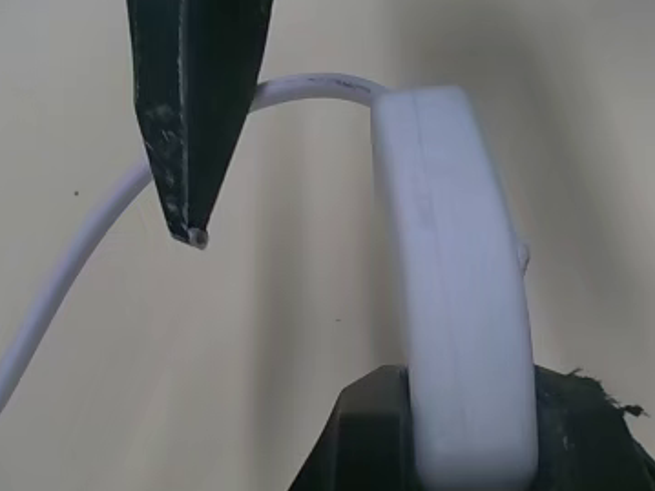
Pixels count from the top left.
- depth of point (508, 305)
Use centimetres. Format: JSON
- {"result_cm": 7.5}
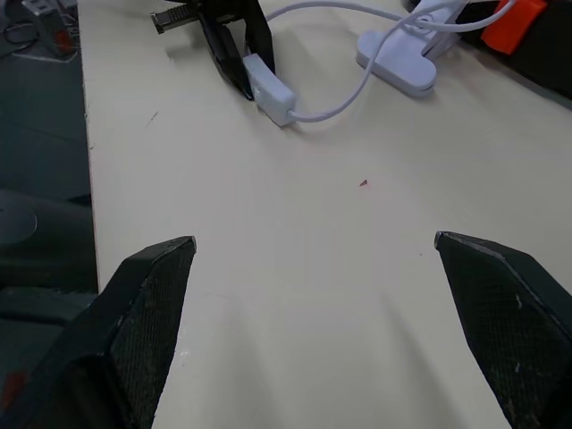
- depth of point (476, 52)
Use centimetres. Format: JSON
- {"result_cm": 32.7}
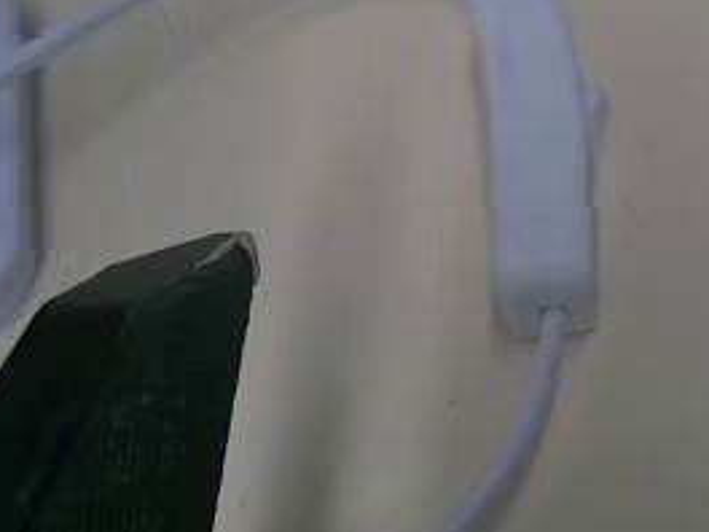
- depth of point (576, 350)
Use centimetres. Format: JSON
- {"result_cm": 16.6}
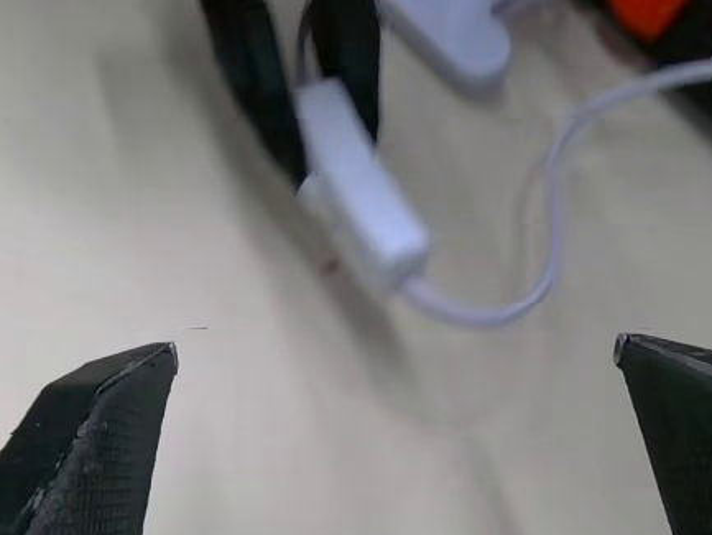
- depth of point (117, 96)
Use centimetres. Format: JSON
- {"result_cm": 22.7}
